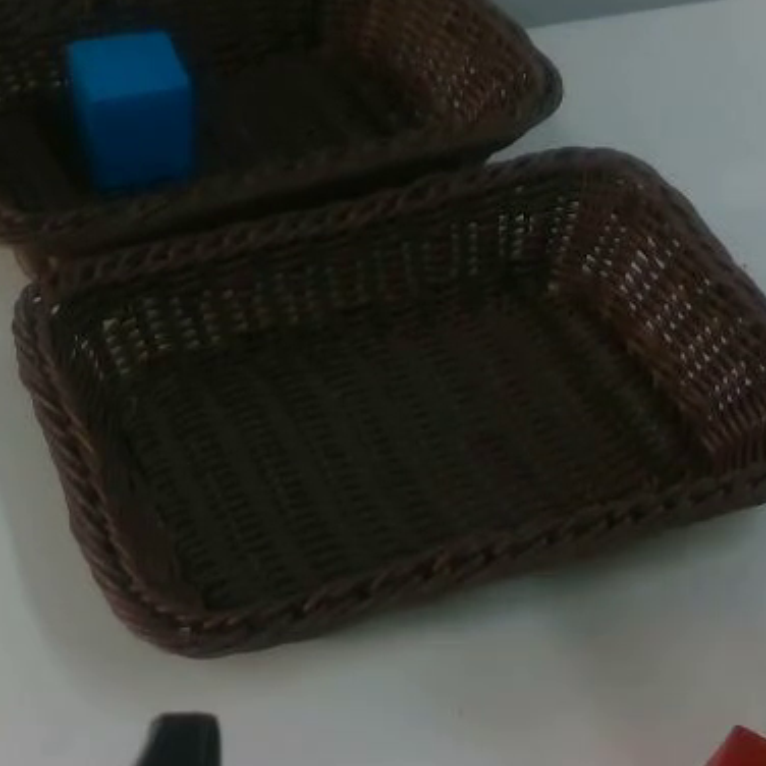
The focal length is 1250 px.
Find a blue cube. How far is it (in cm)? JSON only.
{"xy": [133, 100], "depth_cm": 57.9}
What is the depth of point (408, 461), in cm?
51.8
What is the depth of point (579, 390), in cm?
54.5
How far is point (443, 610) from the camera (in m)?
0.488
